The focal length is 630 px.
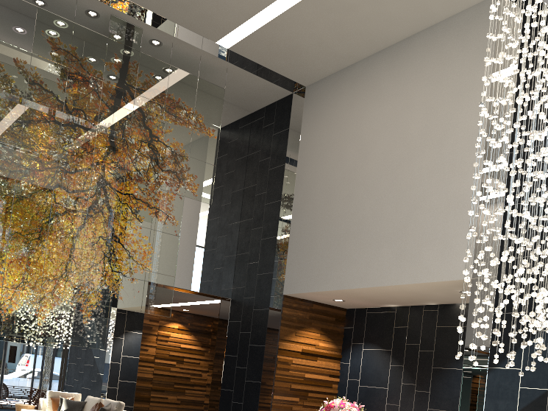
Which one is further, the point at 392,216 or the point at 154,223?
the point at 154,223

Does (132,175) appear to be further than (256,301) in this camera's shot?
No

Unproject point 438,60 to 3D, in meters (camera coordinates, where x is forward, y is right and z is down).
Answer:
(8.20, 1.93, -1.64)

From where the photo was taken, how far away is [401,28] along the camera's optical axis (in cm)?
857

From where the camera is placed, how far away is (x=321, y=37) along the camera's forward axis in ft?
29.4

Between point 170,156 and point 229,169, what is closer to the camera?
point 170,156

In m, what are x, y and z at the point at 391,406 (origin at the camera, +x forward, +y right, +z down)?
(8.78, 1.71, 2.83)

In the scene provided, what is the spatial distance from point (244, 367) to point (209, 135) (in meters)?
3.48

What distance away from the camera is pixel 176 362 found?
12.8 m

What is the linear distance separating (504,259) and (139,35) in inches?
242

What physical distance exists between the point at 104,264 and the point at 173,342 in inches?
200

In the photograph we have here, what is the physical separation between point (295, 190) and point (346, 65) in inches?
70.9

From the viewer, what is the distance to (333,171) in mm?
9187

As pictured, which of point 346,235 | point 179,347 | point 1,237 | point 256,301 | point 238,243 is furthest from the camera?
point 179,347

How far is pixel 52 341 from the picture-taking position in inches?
298

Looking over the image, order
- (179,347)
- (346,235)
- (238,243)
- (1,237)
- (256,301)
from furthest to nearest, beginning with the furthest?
(179,347) > (238,243) > (256,301) > (346,235) > (1,237)

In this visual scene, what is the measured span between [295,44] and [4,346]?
5.53 m

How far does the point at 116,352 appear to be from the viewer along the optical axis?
9.01 m

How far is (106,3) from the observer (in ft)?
28.5

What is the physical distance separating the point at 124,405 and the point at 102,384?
48cm

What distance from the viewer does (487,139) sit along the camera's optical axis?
17.0 ft

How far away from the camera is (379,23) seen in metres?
8.52

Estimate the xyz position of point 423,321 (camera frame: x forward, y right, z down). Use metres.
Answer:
(8.81, 2.09, 1.59)
